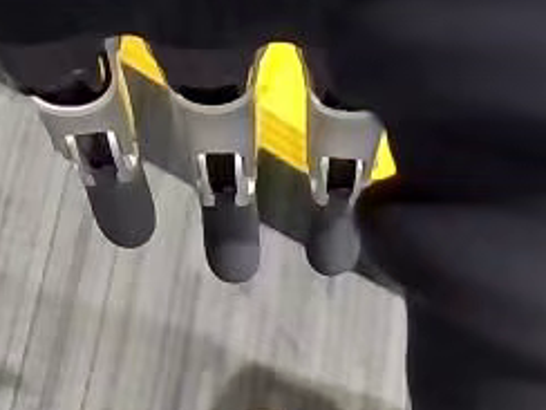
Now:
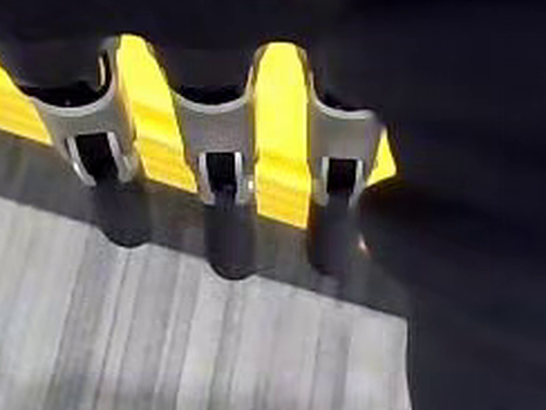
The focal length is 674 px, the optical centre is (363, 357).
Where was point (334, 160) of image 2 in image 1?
on the gripper
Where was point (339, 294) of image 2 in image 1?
hidden
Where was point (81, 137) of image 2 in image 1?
on the gripper
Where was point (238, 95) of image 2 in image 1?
on the gripper
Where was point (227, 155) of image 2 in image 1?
on the gripper
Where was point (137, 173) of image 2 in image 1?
on the gripper
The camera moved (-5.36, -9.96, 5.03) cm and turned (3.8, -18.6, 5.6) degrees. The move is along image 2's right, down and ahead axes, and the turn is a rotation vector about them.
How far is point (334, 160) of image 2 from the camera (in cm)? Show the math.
Same point in image 1: it moves with the camera, so can't triangulate
Depth by eye ≈ 15.5 cm
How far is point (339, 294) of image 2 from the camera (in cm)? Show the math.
Same point in image 1: hidden, so can't triangulate
Depth by eye ≈ 69.1 cm
